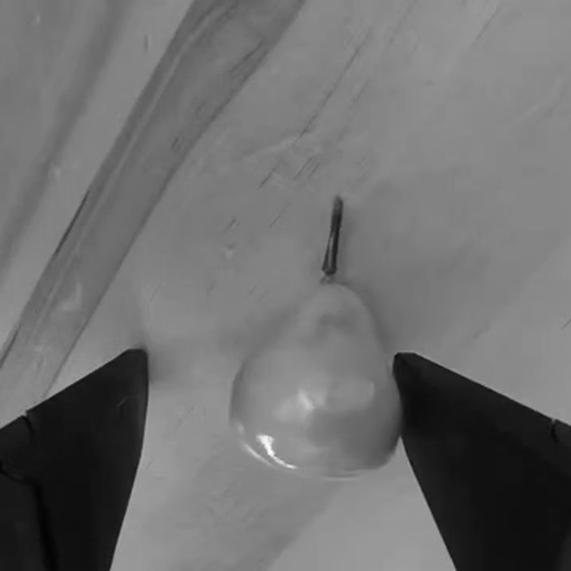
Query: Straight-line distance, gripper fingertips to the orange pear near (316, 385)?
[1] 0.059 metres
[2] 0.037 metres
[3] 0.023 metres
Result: 3
